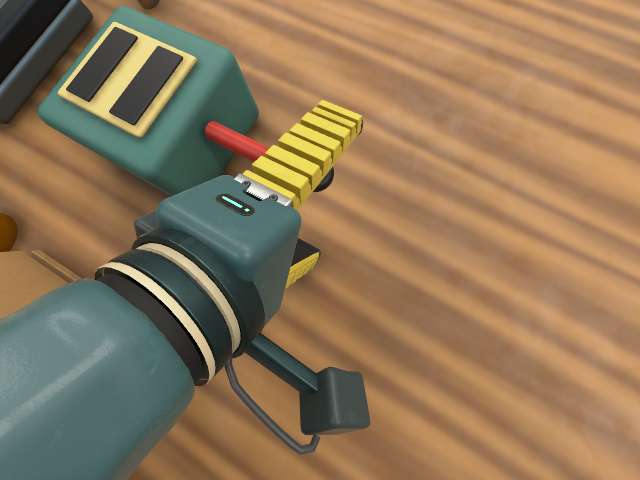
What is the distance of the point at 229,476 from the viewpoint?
0.775ft

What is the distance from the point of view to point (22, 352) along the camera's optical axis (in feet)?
0.23

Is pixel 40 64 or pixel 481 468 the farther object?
pixel 40 64

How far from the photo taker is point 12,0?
0.30 metres

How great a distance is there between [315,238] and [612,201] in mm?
278

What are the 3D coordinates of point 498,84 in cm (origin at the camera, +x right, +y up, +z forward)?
(18.8, 16.4, 29.1)

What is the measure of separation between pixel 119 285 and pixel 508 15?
0.44m

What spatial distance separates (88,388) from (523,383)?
29.2 centimetres

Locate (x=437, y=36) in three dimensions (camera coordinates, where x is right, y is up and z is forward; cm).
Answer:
(13.2, 22.8, 30.9)

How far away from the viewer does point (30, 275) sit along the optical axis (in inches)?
10.27

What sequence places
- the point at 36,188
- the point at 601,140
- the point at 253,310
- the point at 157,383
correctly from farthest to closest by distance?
the point at 36,188, the point at 601,140, the point at 253,310, the point at 157,383

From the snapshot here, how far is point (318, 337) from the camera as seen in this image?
0.25 meters

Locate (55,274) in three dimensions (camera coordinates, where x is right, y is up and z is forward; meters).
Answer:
(-0.266, -0.035, 0.277)

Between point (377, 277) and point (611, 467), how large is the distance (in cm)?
22.7

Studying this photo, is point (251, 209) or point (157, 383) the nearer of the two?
point (157, 383)

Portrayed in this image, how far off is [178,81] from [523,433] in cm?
39.5

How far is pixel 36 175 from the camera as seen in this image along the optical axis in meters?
0.32

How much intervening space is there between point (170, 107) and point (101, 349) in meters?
0.20

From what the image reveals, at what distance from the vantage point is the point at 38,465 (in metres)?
0.06

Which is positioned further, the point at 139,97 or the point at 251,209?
the point at 139,97

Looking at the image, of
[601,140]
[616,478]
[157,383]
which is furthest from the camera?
[601,140]

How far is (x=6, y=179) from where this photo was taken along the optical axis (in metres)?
0.32

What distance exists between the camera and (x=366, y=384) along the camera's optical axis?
24.2 cm
